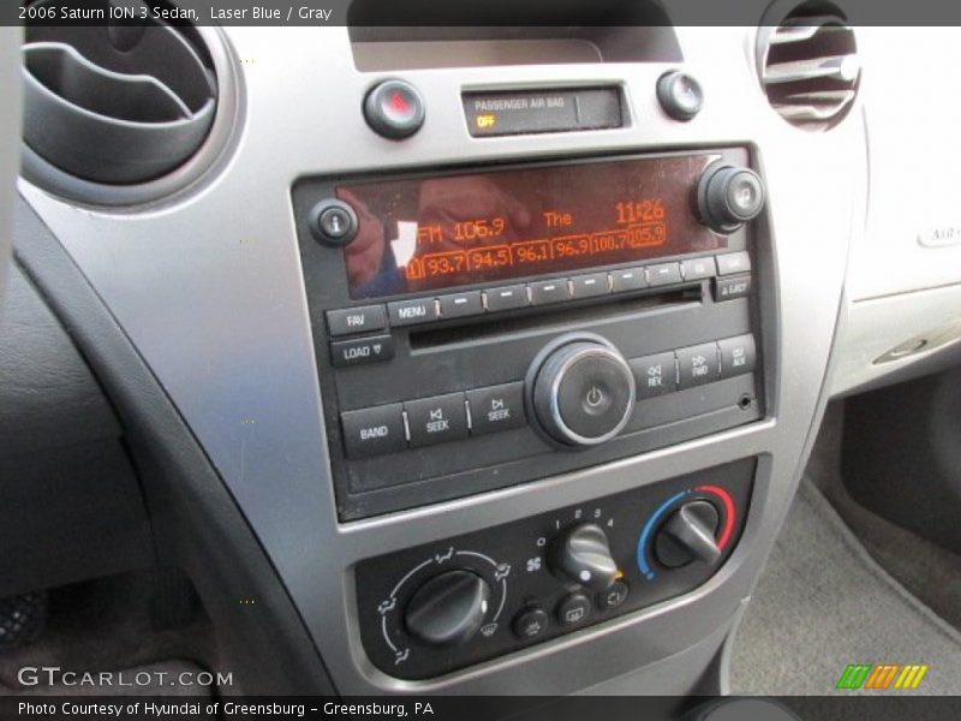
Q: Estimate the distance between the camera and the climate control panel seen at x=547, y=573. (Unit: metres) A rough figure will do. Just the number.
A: 0.62
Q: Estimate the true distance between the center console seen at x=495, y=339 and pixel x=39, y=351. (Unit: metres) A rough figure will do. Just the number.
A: 0.19
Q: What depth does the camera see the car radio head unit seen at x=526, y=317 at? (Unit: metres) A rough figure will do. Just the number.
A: 0.58
